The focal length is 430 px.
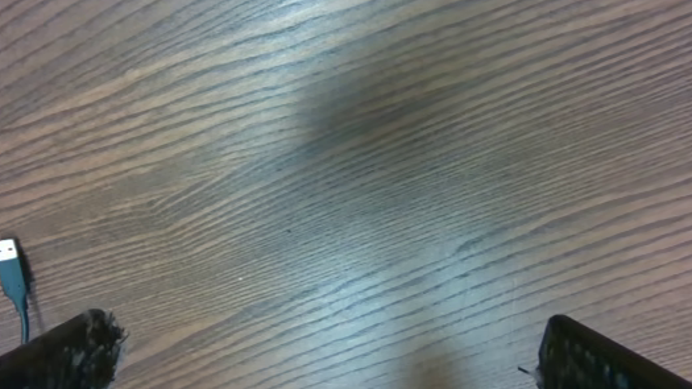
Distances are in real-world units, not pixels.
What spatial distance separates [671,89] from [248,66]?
22.6cm

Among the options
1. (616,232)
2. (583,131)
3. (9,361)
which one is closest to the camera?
(9,361)

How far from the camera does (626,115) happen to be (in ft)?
0.765

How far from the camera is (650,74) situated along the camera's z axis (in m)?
0.225

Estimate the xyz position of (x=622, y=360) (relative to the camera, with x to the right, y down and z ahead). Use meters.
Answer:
(0.047, 0.028, 0.074)

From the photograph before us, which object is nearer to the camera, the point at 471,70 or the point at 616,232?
the point at 471,70

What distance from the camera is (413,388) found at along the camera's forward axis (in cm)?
30.8

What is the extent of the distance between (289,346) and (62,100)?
209 millimetres

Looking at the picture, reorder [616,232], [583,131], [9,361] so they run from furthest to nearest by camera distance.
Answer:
1. [616,232]
2. [583,131]
3. [9,361]

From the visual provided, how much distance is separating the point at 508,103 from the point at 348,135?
0.088 meters

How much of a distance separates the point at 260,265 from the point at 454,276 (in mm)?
123

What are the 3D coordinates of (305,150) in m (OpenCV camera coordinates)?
(-0.024, -0.025, 0.245)

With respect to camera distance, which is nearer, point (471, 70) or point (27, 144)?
point (471, 70)

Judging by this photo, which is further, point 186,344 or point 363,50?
point 186,344

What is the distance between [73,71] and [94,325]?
8.00 inches

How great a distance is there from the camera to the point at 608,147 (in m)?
0.240

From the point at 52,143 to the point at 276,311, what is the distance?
0.566ft

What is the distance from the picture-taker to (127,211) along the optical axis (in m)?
0.262

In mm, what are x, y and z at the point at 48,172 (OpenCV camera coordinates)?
(-182, -14, 254)

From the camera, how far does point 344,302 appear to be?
28.2cm

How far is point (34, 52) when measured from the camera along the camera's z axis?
22.8 centimetres

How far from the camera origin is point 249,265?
0.274 metres

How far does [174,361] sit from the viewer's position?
0.305 meters
